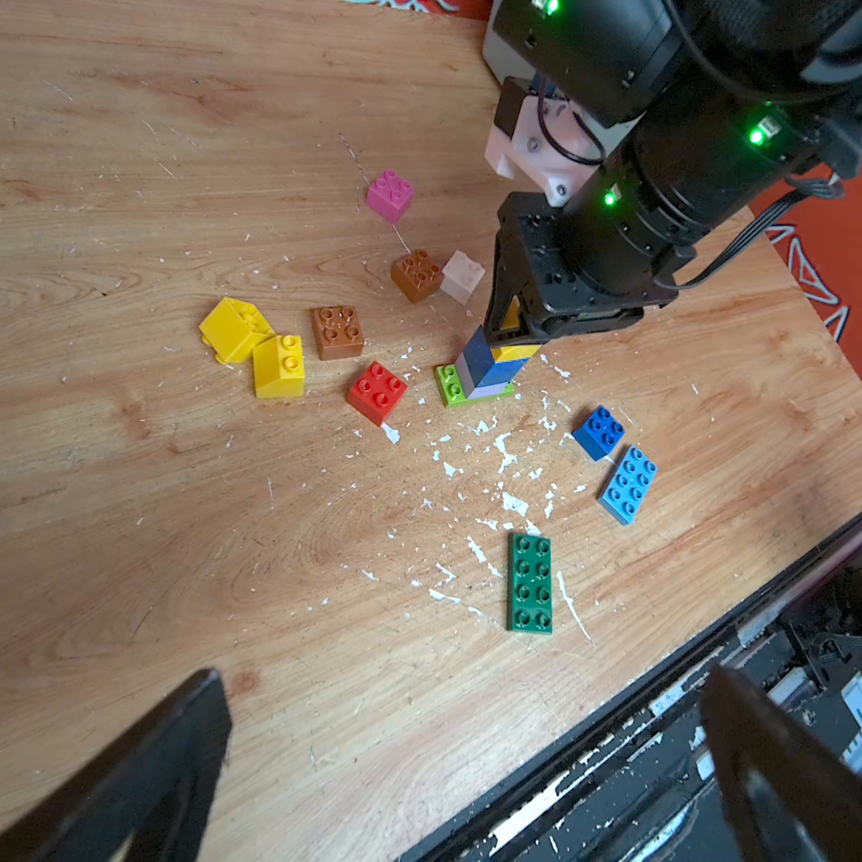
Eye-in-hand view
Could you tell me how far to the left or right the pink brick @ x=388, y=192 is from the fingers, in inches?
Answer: left: 2.5 in
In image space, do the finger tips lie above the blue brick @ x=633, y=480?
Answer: no
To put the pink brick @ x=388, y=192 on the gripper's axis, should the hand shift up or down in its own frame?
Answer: up
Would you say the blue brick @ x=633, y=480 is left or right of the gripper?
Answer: right
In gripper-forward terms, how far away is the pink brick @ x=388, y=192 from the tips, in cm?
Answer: 40.9 cm
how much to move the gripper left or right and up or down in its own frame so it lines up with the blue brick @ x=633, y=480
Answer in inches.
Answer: right: 5.9 in / down: 5.8 in
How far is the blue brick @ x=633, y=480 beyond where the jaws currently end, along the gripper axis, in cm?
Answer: 28.8 cm
